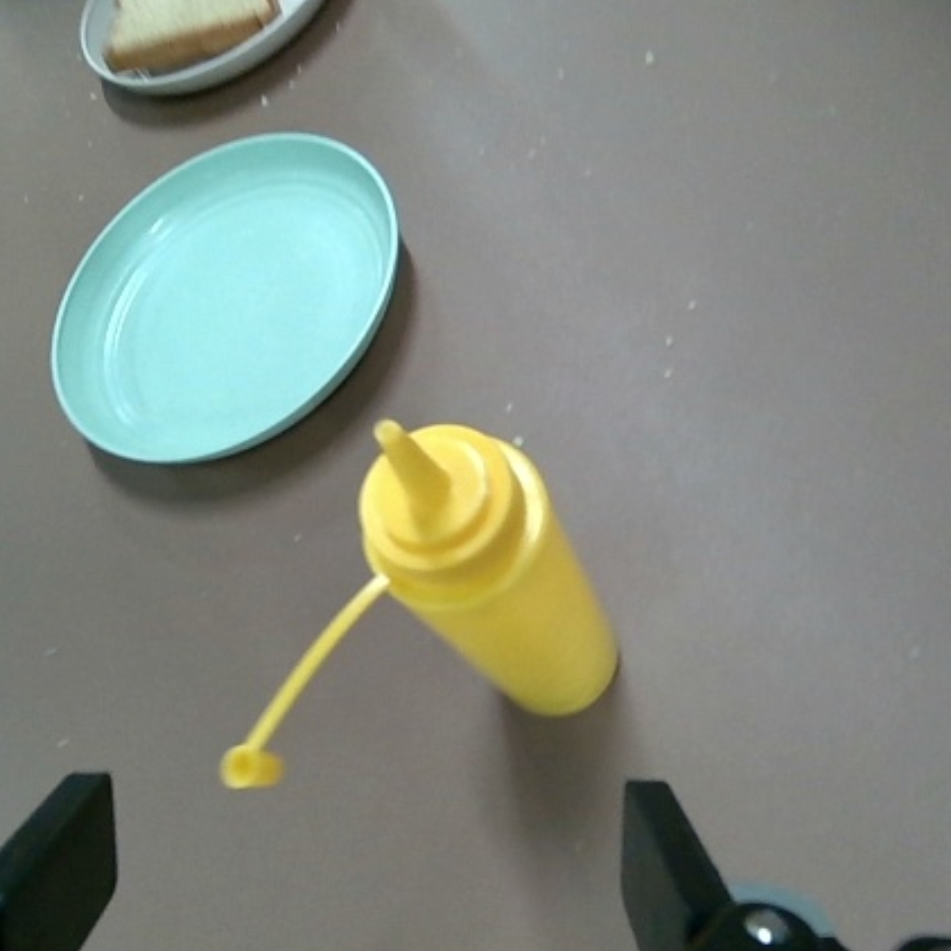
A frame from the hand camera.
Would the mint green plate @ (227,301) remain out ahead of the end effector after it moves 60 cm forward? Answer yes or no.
no

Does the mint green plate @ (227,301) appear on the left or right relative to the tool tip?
left

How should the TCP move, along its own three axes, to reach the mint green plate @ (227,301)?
9.7 cm to the left, then 11.9 cm up, then 31.7 cm forward

